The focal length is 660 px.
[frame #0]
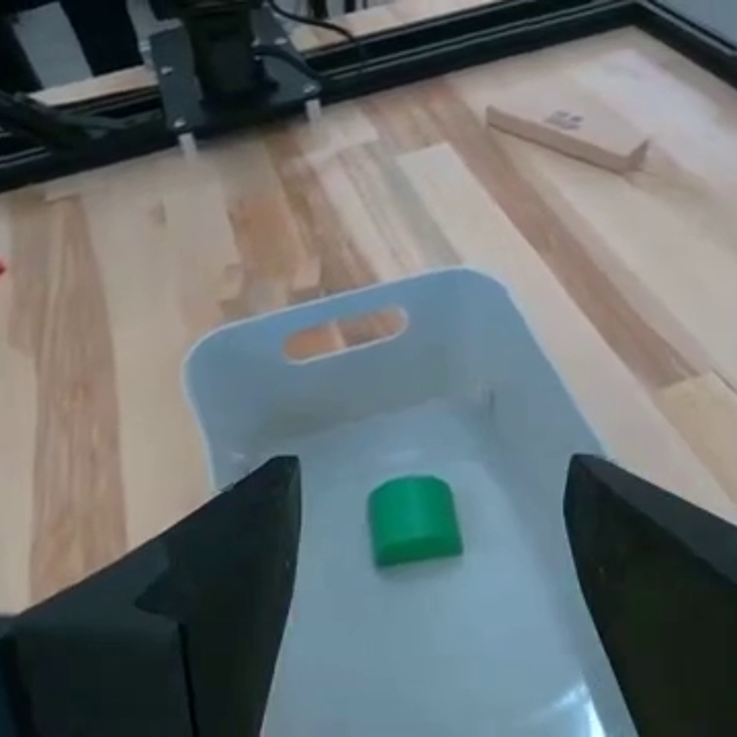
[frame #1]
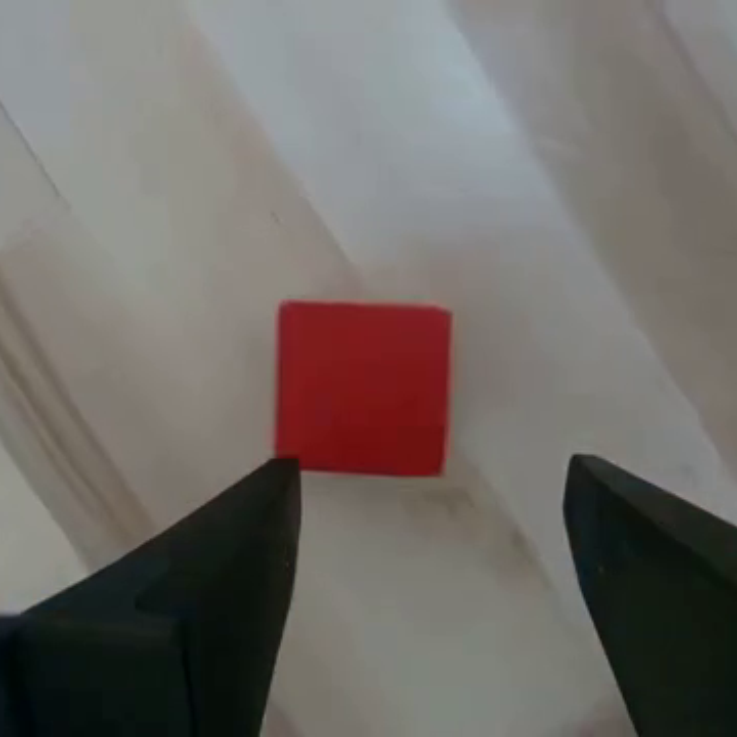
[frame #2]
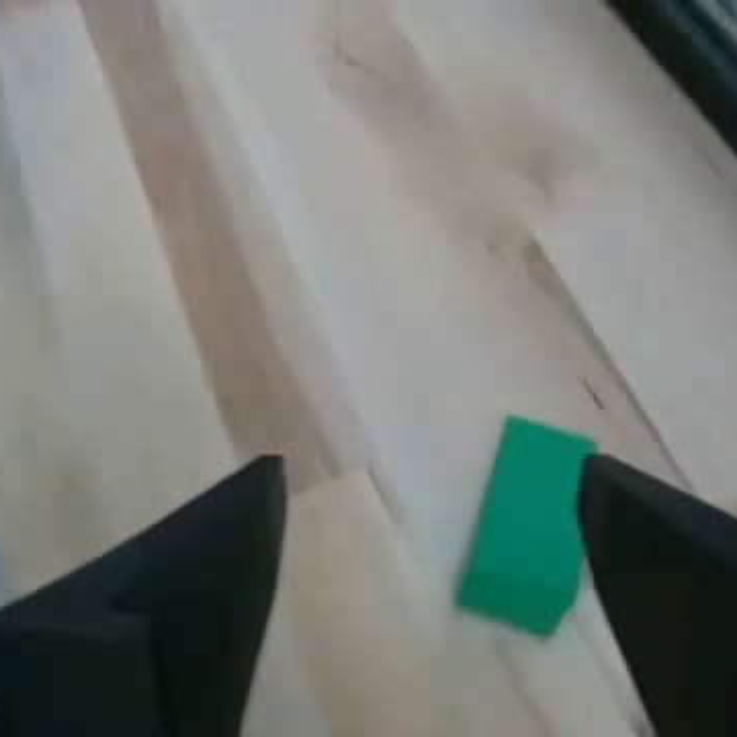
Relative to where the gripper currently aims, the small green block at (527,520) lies 3 cm to the right and 5 cm down.
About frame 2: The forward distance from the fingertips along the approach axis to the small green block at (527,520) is 7 cm.
